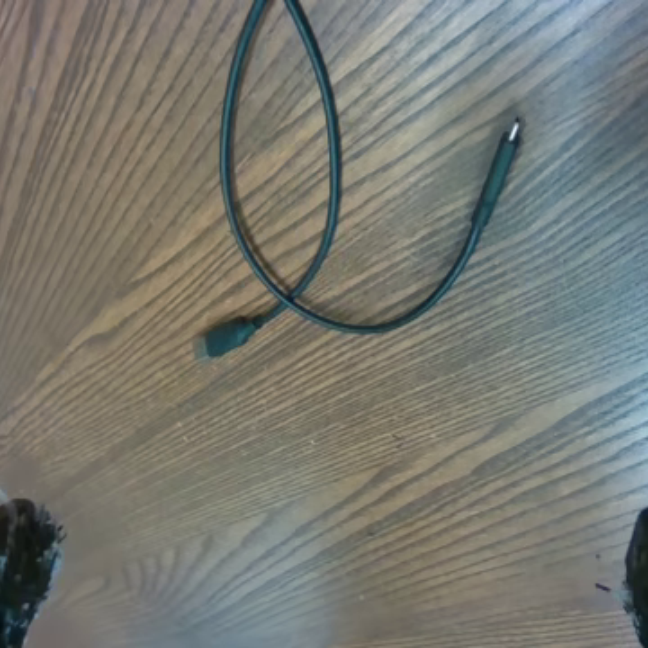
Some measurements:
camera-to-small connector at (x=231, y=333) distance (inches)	12.3
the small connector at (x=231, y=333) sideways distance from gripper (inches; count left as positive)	+2.5
